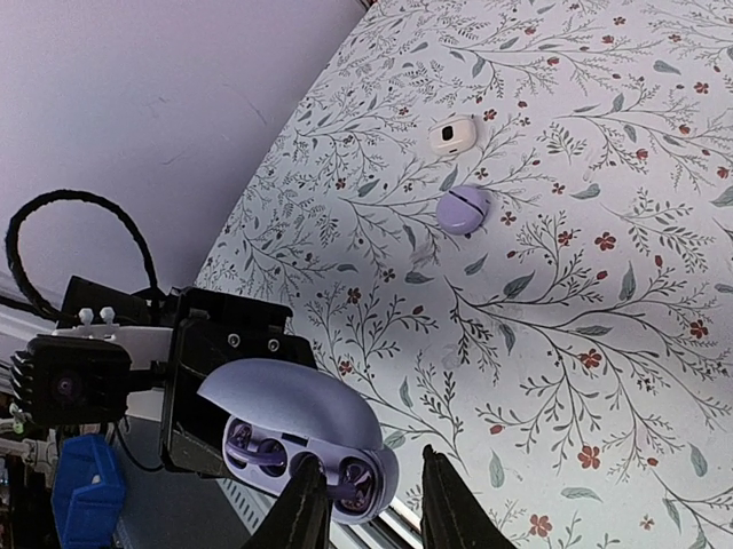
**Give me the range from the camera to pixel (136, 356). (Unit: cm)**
around 16.5 cm

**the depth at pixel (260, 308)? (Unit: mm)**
around 202 mm

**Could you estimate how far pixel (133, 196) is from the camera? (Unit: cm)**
around 58.9 cm

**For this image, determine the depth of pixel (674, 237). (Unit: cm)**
around 24.1 cm

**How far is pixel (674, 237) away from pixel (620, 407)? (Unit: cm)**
around 13.9 cm

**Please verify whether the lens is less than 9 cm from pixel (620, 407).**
no

